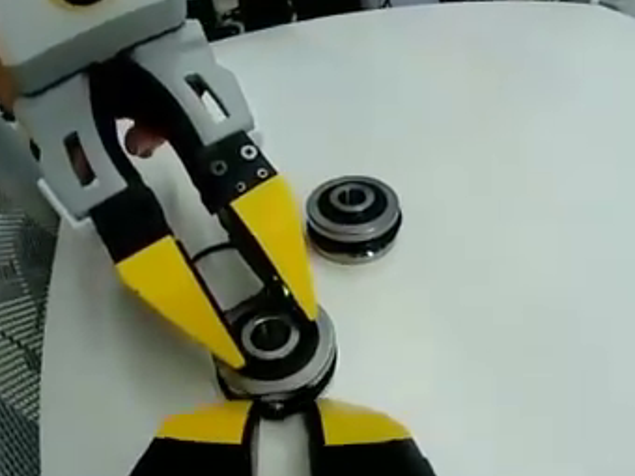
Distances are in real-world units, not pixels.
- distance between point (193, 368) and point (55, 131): 4.1 inches
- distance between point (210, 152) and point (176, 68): 1.6 inches
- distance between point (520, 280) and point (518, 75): 10.4 inches
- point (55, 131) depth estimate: 4.6 inches
